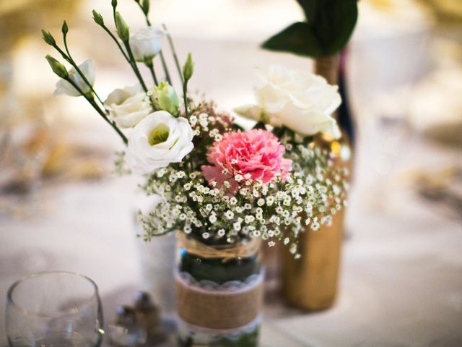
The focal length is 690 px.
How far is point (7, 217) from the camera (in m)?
0.848
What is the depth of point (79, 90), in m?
0.555
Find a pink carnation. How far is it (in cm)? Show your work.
Pixel: (246, 158)
Edges: (202, 166), (289, 159)
Size in the image = sqrt((289 - 202)**2 + (166 - 159)**2) = 87 px
True size ~ 7.0 cm
Distance = focal length * true size / size in the image = 690 * 7.0 / 87 = 55.5 cm
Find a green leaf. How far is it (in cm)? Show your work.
Pixel: (295, 40)
Edges: (265, 41), (319, 43)
Size in the image = sqrt((319 - 265)**2 + (43 - 41)**2) = 54 px
True size ~ 5.2 cm
Distance = focal length * true size / size in the image = 690 * 5.2 / 54 = 66.4 cm
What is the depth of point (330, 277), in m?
0.712
